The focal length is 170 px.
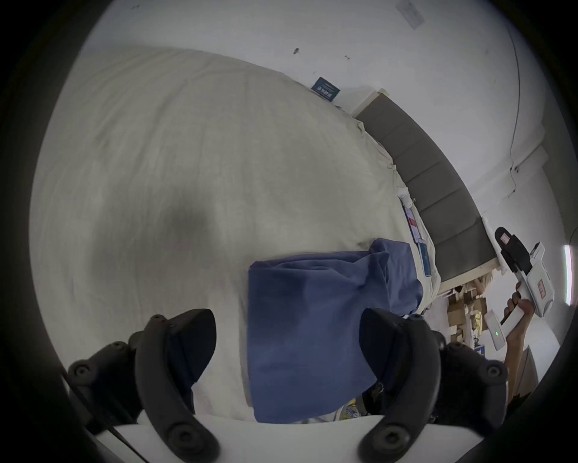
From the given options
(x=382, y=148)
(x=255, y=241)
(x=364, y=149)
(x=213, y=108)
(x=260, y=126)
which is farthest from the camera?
(x=382, y=148)

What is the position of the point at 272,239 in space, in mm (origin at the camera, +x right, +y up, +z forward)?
(-20, -8, 197)

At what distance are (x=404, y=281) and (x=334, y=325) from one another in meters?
0.22

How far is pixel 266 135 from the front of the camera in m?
0.28

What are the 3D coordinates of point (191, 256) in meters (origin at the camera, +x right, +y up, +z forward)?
(-0.088, -0.022, 0.136)

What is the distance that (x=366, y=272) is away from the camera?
0.23 m

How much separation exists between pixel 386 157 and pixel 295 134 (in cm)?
63.0

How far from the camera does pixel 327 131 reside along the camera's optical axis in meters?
0.47

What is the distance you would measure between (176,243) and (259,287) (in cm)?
8.8

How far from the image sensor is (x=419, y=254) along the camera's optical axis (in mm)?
517

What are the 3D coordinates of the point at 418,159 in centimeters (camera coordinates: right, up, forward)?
(61.7, 34.7, 61.8)

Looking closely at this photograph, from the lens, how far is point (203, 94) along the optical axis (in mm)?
233

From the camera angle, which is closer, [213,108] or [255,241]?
[255,241]

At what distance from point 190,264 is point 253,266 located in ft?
0.20

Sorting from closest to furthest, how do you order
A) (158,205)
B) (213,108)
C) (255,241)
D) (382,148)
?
(158,205)
(255,241)
(213,108)
(382,148)

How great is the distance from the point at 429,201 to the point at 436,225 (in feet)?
0.37

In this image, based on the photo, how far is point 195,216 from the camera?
152mm

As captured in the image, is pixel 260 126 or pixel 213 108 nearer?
pixel 213 108

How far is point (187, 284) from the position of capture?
0.12 metres

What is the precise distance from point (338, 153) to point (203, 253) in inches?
16.51

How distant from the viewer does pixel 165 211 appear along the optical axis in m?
0.14

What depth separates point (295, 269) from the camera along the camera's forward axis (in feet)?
0.59
